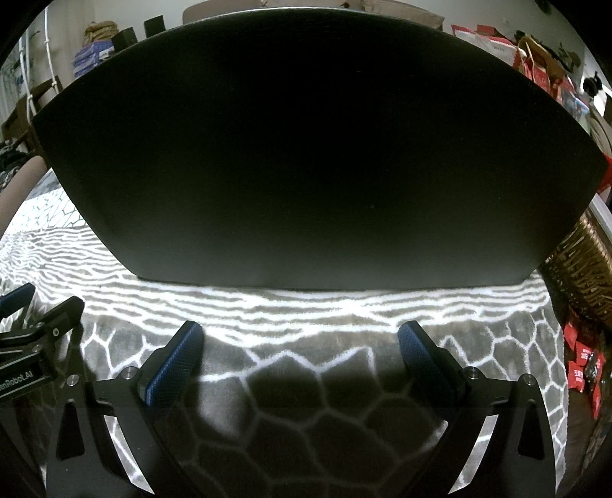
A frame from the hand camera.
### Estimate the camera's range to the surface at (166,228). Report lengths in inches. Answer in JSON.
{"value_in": 3.7}

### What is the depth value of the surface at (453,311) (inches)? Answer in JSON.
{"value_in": 5.1}

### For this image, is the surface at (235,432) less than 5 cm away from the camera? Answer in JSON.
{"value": false}

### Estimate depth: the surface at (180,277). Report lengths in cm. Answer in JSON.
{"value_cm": 13.5}

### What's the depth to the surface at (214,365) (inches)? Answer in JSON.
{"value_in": 4.5}

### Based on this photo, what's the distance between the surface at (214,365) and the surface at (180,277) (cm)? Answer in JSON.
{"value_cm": 5.8}

